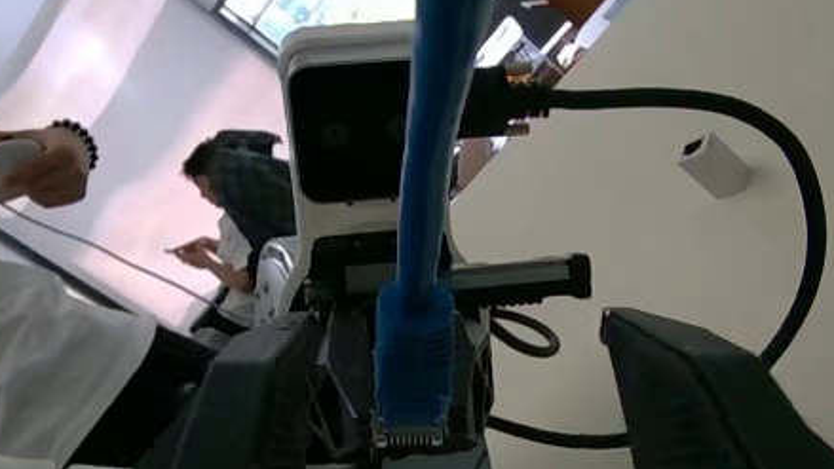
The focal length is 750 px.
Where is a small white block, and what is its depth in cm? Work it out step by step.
Position in the image: (715, 164)
Endpoints: (689, 143), (741, 190)
Size in the image = √((741 − 689)² + (190 − 143)²) = 70 px
Actual size ≈ 3.7 cm
Depth = focal length × actual size / size in the image = 750 × 3.7 / 70 = 39.6 cm
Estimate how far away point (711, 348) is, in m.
0.080
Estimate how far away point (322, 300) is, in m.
0.209
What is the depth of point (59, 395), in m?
0.900
